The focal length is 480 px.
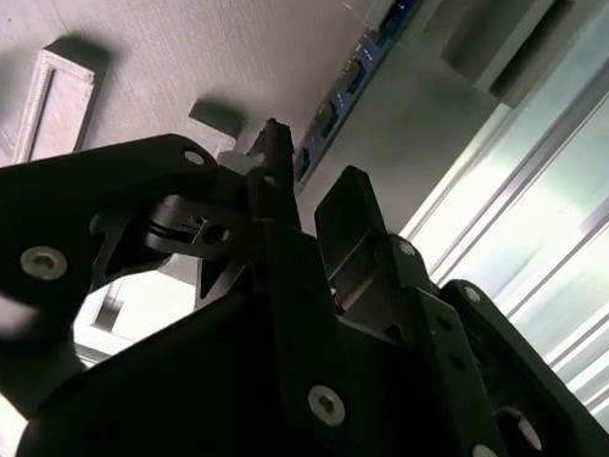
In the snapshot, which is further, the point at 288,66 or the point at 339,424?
the point at 288,66

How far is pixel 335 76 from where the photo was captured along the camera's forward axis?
0.506 ft

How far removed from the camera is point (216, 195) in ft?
0.34

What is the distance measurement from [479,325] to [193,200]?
0.07 metres

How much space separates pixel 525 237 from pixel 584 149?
4.0 centimetres

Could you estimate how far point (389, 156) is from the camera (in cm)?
17.1

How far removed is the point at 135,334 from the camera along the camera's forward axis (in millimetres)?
226

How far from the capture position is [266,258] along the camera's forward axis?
86 millimetres

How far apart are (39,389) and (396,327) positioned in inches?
2.58

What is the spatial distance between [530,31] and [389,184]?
0.224 feet

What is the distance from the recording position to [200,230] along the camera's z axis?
0.10 meters

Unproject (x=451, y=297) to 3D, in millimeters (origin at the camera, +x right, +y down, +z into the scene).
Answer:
(35, 16, 118)

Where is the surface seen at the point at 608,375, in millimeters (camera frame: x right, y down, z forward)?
(147, 71, 245)

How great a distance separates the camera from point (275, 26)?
0.14m

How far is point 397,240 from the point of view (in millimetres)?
124

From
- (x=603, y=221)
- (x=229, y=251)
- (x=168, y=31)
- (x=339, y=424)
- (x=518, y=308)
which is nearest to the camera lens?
(x=339, y=424)

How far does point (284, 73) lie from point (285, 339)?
10.4cm

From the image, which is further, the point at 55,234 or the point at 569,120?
the point at 569,120

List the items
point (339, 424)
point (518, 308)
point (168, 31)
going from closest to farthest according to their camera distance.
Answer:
point (339, 424) < point (168, 31) < point (518, 308)

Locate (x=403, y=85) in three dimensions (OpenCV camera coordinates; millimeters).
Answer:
(32, -46, 156)

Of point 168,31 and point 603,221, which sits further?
point 603,221

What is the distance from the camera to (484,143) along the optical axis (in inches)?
6.86

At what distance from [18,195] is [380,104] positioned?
117mm
